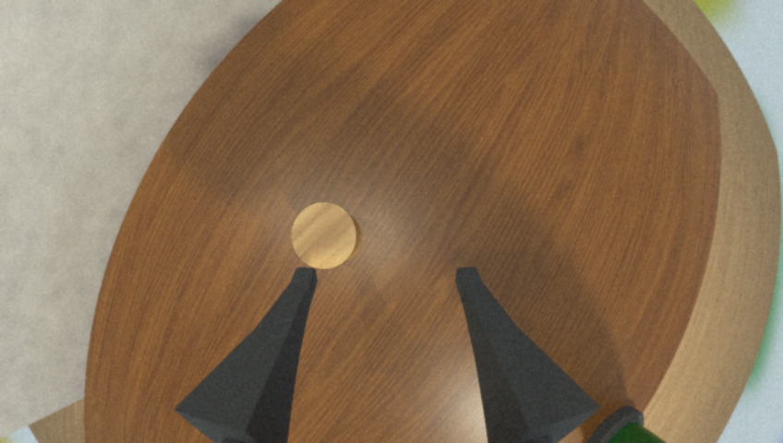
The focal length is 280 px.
Prompt: What about the cylinder @ 326,235, within 1.6 cm of the jaw tips?
[1] Yes
[2] No
Response: [2] No

Prompt: Left or right: where is the spot at pixel 678,177 relative to the jaws?
[1] left
[2] right
Response: [2] right

Prompt: on the wrist cam picture how far up or down is the spot at pixel 485,161 from where the fingers aim
[1] 2.7 cm down
[2] 2.7 cm up
Response: [2] 2.7 cm up

Prompt: Depth reading at the spot at pixel 485,161?
[1] 20.3 cm
[2] 67.4 cm
[3] 37.0 cm
Response: [1] 20.3 cm

Prompt: What would it take, sideways and vertically, for the arm to point at the spot at pixel 686,307?
[1] 37.8 cm to the left and 11.1 cm up
[2] 37.8 cm to the right and 11.1 cm down
[3] 37.8 cm to the right and 11.1 cm up
[4] 37.8 cm to the left and 11.1 cm down
Response: [2] 37.8 cm to the right and 11.1 cm down

Prompt: Right or left: which way to slide the gripper toward the spot at pixel 485,161?
[1] right
[2] left
Response: [1] right

